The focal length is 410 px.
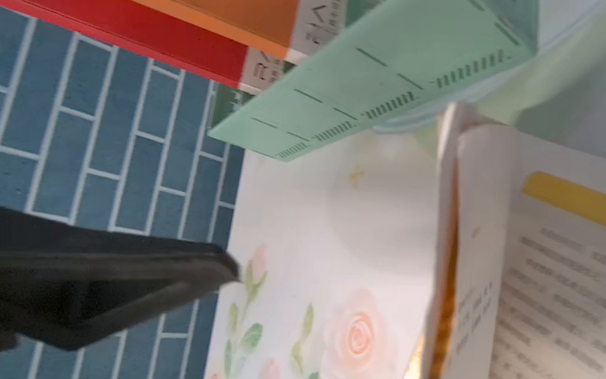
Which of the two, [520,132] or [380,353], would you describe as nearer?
[520,132]

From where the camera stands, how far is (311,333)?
0.369 meters

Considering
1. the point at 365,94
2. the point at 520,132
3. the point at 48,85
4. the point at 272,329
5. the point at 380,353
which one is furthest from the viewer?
the point at 48,85

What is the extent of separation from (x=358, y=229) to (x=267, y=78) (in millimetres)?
146

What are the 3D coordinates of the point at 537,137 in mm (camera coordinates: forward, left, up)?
(215, -137, 29)

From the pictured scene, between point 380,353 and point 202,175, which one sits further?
point 202,175

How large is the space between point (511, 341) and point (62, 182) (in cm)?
55.6

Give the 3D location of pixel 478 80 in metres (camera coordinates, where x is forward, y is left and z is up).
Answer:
(0.265, -0.122, 0.071)

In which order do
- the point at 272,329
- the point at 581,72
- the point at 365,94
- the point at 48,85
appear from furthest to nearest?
the point at 48,85 → the point at 272,329 → the point at 365,94 → the point at 581,72

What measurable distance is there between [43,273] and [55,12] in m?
0.270

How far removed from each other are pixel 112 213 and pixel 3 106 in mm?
152

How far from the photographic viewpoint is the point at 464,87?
10.80 inches

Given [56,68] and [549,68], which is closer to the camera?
[549,68]

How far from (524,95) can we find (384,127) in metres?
0.133

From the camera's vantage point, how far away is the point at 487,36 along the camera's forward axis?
22.5 cm

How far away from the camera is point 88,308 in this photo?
0.154 metres

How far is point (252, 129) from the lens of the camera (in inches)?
16.68

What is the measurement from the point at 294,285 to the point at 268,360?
0.257 ft

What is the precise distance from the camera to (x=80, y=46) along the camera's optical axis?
0.602m

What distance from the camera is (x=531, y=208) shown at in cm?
20.4

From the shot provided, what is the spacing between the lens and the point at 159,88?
0.644 meters

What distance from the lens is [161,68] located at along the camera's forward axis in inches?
25.51

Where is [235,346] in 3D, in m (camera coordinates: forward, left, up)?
(0.498, 0.073, -0.172)
